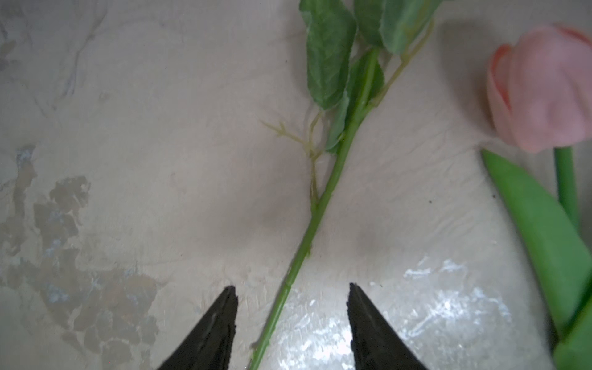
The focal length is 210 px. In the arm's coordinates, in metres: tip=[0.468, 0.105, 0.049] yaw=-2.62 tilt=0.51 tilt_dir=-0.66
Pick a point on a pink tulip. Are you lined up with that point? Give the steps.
Pink tulip: at (539, 73)
Going straight down, the gripper lands at: (300, 273)
Gap right in the image ≈ 0.094 m
Gap up in the image ≈ 0.087 m
Image right, in the arm's axes = (cos(yaw), sin(yaw)) = (cos(-2.62), sin(-2.62)) = (-0.867, -0.498)
Image up, in the arm's axes = (-sin(yaw), cos(yaw)) = (0.498, -0.867)
Move = gap right × image right + gap up × image up = 0.094 × (-0.867, -0.498) + 0.087 × (0.498, -0.867) = (-0.038, -0.122) m
New position = tip + move = (0.468, 0.105) + (-0.038, -0.122) = (0.430, -0.017) m
Length of the move = √((-0.038)² + (-0.122)²) = 0.128 m
Lined up (within 0.02 m)? 0.128 ≥ 0.02, so no
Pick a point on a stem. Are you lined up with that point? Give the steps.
Stem: at (362, 100)
Going straight down, the gripper lands at: (300, 273)
Gap right in the image ≈ 0.035 m
Gap up in the image ≈ 0.088 m
Image right, in the arm's axes = (cos(yaw), sin(yaw)) = (cos(-2.62), sin(-2.62)) = (-0.867, -0.498)
Image up, in the arm's axes = (-sin(yaw), cos(yaw)) = (0.498, -0.867)
Move = gap right × image right + gap up × image up = 0.035 × (-0.867, -0.498) + 0.088 × (0.498, -0.867) = (0.013, -0.094) m
New position = tip + move = (0.468, 0.105) + (0.013, -0.094) = (0.481, 0.011) m
Length of the move = √(0.013² + (-0.094)²) = 0.095 m
Lined up (within 0.02 m)? 0.095 ≥ 0.02, so no
